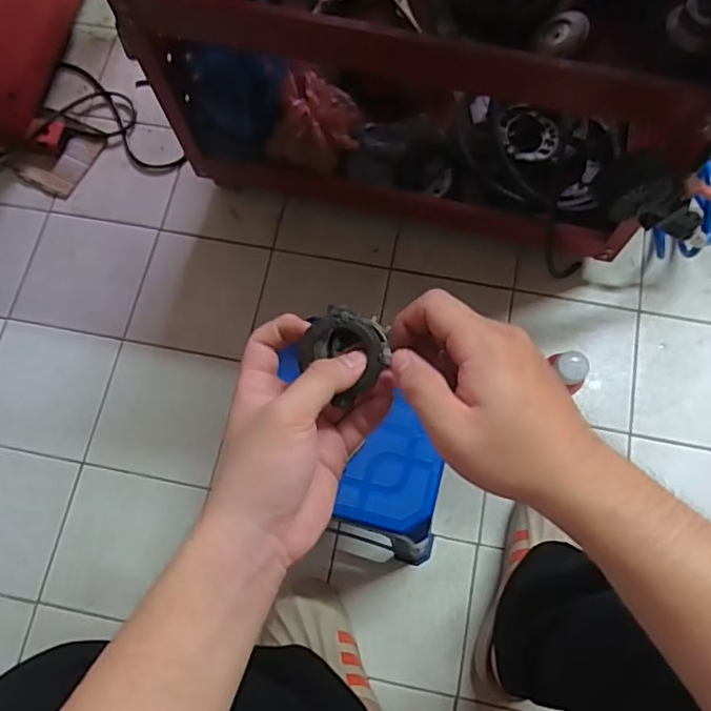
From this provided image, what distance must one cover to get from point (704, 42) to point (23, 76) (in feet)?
3.554

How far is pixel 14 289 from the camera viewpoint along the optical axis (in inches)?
40.38

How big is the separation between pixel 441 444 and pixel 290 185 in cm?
72.5

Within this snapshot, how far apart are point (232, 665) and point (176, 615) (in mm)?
43

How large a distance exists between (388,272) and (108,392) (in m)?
0.490

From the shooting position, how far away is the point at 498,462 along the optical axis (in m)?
0.304

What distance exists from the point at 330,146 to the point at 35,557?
754 millimetres

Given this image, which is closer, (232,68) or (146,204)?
(232,68)

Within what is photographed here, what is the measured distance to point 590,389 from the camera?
94.0 centimetres

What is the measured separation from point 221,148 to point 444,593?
740 millimetres

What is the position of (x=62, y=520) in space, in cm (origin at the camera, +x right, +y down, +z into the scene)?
(-43.7, 24.6, 89.8)

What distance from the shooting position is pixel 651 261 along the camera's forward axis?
3.252ft

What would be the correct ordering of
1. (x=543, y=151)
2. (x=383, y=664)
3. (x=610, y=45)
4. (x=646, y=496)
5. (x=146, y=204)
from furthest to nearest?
(x=146, y=204) → (x=543, y=151) → (x=383, y=664) → (x=610, y=45) → (x=646, y=496)

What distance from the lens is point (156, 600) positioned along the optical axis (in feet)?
1.011

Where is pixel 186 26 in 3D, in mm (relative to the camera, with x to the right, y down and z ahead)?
(-197, -384, 703)

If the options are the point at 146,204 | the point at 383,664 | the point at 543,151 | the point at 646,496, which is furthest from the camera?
the point at 146,204

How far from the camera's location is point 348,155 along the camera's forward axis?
3.055ft

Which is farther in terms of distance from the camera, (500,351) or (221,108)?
(221,108)

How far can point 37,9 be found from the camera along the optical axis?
3.591 ft

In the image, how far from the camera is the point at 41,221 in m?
1.060

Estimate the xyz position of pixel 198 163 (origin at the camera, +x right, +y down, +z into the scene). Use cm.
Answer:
(-25.1, -30.6, 95.9)

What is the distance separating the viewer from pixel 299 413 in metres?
0.323

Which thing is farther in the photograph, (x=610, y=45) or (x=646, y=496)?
(x=610, y=45)
